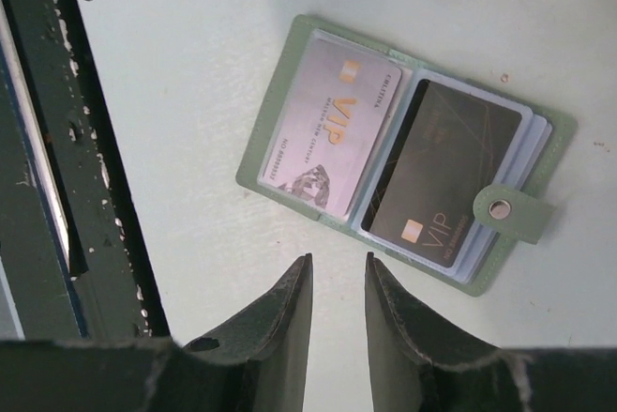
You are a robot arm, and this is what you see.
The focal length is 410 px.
As seen in the frame, on which horizontal side of the fingertips is the card holder at (511, 218)?
Answer:
right
In the photo, is the card holder at (511, 218) right or left of the pale VIP card?
Answer:
right
To reach the pale VIP card, which vertical direction in the picture must the card holder at (511, 218) travel?
Answer:
up
